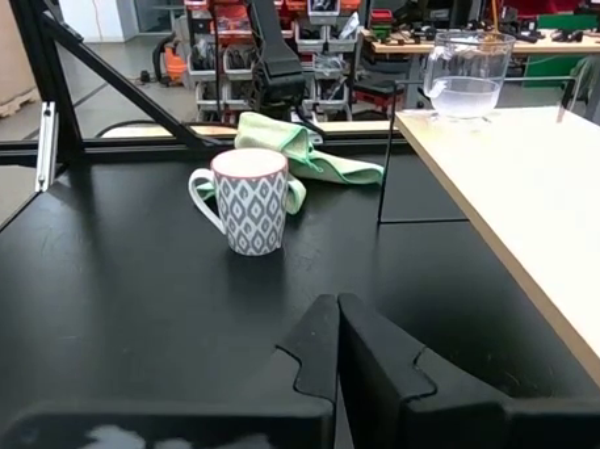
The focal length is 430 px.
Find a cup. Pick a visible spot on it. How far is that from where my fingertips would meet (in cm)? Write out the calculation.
Where the fingertips would meet: pixel (332, 312), depth ≈ 10.9 cm
Cup: pixel (246, 172), depth ≈ 44.7 cm
Ahead = object depth - fingertip depth = 44.7 - 10.9 = 33.8 cm
Right of the fingertips ≈ -5.8 cm
Down from the fingertips ≈ -8.9 cm
Straight-line distance = sqrt(ahead^2 + right^2 + down^2) = sqrt(33.8^2 + (-5.8)^2 + (-8.9)^2) = 35.4 cm
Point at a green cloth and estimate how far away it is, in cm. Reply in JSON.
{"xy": [267, 133], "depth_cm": 62.3}
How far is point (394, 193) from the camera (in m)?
0.633
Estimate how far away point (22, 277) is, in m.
0.468
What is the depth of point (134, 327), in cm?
40.2
